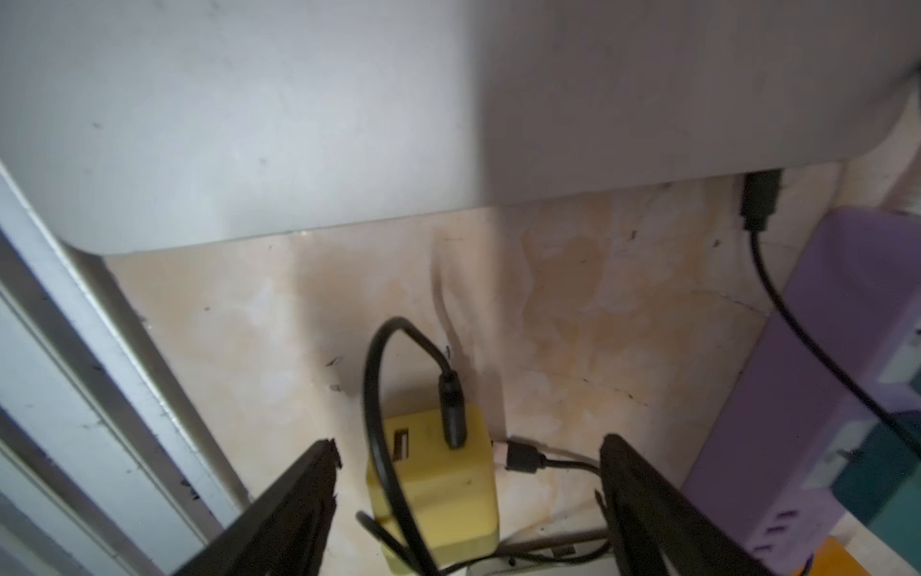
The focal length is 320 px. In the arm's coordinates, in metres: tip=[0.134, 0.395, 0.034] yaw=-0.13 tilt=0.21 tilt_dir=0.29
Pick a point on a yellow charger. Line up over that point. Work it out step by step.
Yellow charger: at (439, 488)
Spot straight below the gripper: (463, 459)
Offset right in the image ≈ -0.008 m
Offset up in the image ≈ -0.007 m
Image right, in the arm's axes = (cos(yaw), sin(yaw)) = (cos(-0.13), sin(-0.13)) = (0.992, -0.130)
Image up, in the arm's axes = (-sin(yaw), cos(yaw)) = (0.130, 0.992)
Move = offset right × image right + offset up × image up = -0.008 × (0.992, -0.130) + (-0.007) × (0.130, 0.992) = (-0.009, -0.006) m
New position = tip + move = (0.134, 0.395) + (-0.009, -0.006) = (0.125, 0.389) m
Length of the move = √((-0.009)² + (-0.006)²) = 0.011 m
Lined up to begin with (within 0.02 m)? 0.011 < 0.02, so yes
